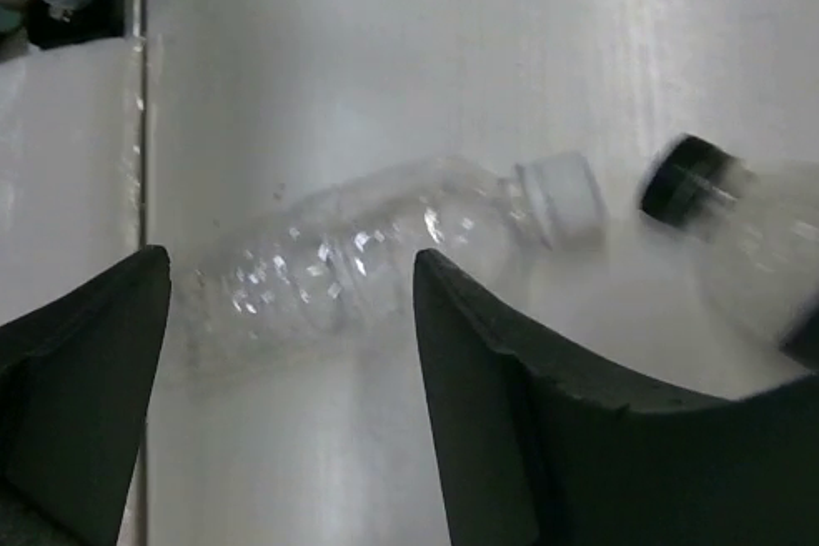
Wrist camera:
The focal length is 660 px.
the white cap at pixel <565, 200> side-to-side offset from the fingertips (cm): right by 9.5
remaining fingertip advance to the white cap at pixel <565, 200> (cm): 6.4
